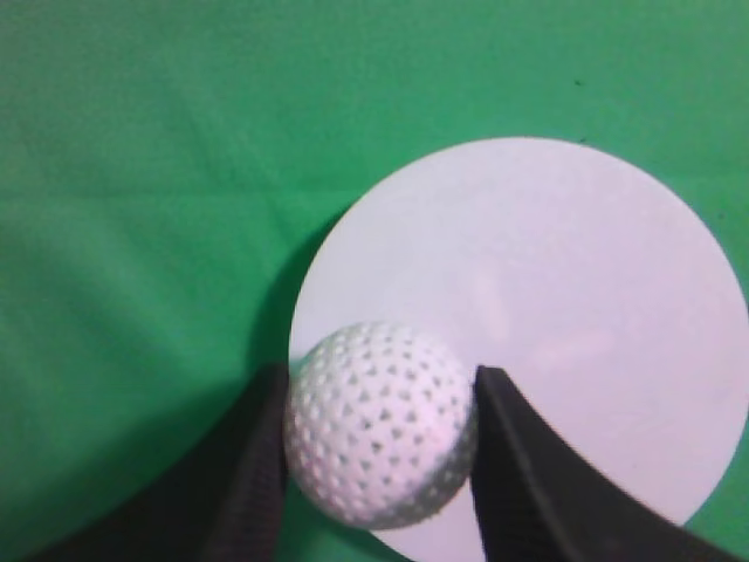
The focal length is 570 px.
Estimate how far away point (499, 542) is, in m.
0.093
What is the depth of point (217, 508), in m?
0.069
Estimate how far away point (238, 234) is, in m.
0.186
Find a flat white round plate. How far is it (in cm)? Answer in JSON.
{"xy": [550, 305], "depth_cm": 15.6}
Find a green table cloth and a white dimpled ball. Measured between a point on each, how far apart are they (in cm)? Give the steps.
Green table cloth: at (142, 211), depth ≈ 19.5 cm
White dimpled ball: at (380, 425), depth ≈ 10.0 cm
Gap in the image plane ≈ 9.1 cm
Depth gap = 19.5 - 10.0 = 9.5 cm
Total distance = √(gap in the image plane² + depth gap²) = √(9.1² + 9.5²) = 13.2 cm
